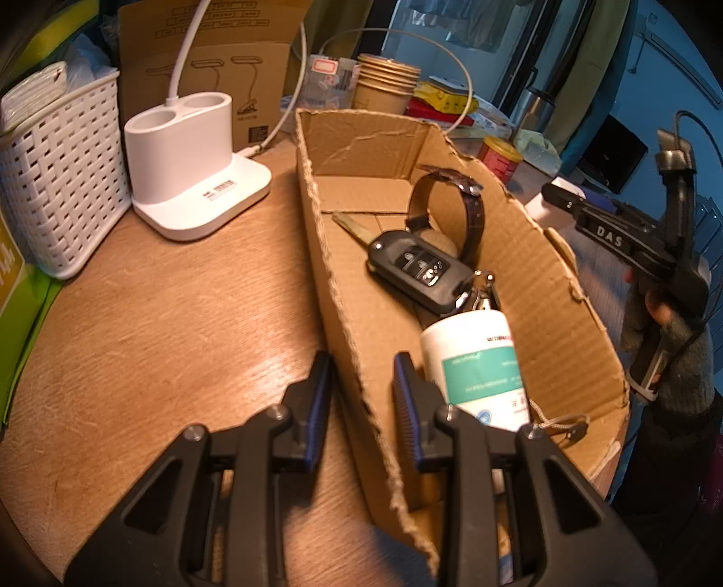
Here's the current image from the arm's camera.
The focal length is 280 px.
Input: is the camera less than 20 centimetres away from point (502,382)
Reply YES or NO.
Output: YES
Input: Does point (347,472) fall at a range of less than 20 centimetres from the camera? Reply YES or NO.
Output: YES
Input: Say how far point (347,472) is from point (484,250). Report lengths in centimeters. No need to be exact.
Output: They're about 16 centimetres apart.
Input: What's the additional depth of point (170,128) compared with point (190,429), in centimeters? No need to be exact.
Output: Close to 6 centimetres.
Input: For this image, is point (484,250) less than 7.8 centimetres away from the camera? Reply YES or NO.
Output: NO
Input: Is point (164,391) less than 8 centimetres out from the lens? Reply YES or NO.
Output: NO
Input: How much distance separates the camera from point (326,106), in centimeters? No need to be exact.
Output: It's 23 centimetres away.
